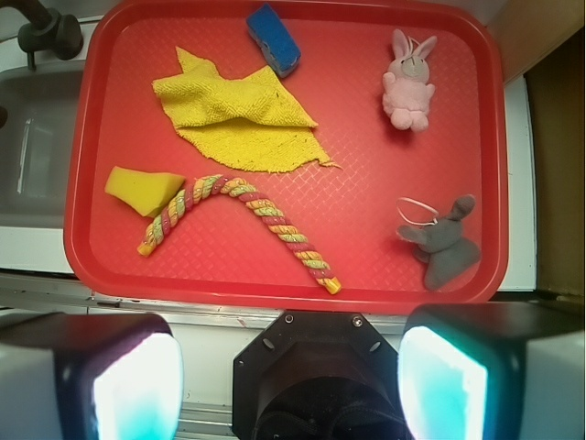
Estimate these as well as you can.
measured depth of the blue sponge block at <274, 38>: 0.285 m
the yellow sponge wedge at <141, 191> to the point at <515, 151> straight line: 0.364 m
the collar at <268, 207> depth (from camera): Not in frame
shallow red plastic tray position in the image: <366, 274>
distance camera to the crumpled yellow terry cloth at <233, 120>: 0.289 m
camera depth of the point at <582, 196>: 0.226 m
